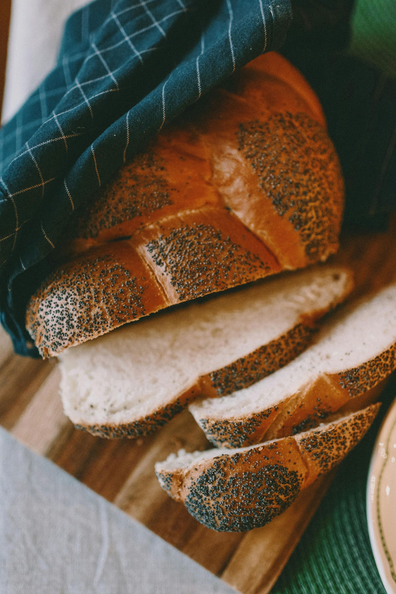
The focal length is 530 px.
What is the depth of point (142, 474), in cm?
24.7
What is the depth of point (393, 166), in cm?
25.4
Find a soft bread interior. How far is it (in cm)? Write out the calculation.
Position in the image: (185, 347)
Opposite edges: (64, 399), (348, 273)
Span in pixels = √((348 − 64)² + (399 − 273)²) = 311 px
True span ≈ 13.8 cm
Depth = focal length × true span / span in pixels = 530 × 13.8 / 311 = 23.5 cm
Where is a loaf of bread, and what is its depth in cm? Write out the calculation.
Position in the image: (201, 209)
Opposite edges: (31, 335), (322, 119)
Span in pixels = √((322 − 31)² + (335 − 119)²) = 362 px
True span ≈ 14.6 cm
Depth = focal length × true span / span in pixels = 530 × 14.6 / 362 = 21.4 cm
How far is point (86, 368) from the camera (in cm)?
23.5
